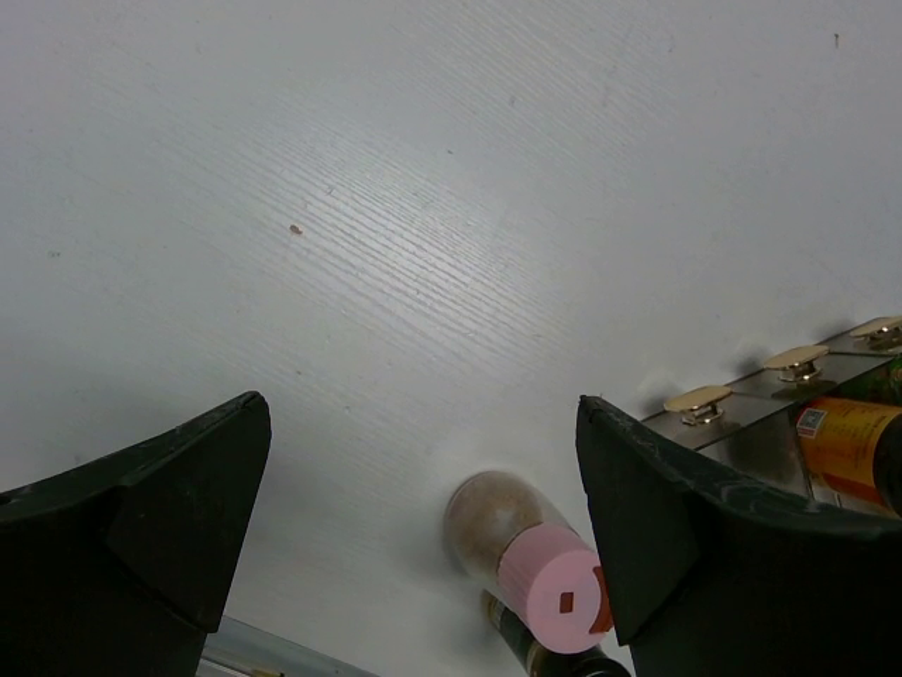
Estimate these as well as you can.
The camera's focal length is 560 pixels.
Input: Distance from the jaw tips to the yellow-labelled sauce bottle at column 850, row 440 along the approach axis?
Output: 72 mm
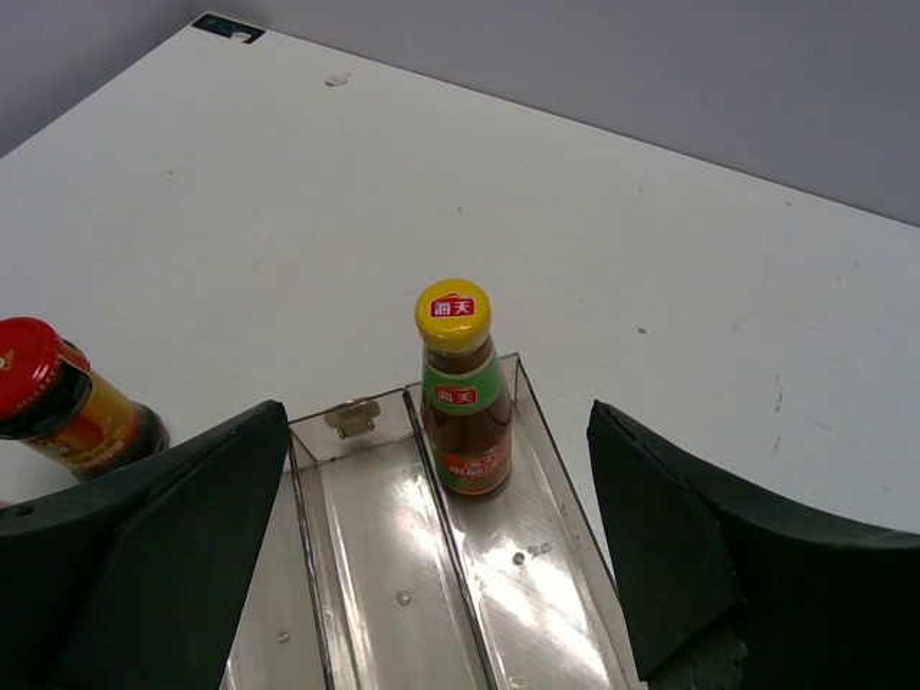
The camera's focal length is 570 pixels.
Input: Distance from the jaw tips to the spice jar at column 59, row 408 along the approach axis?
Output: 97 mm
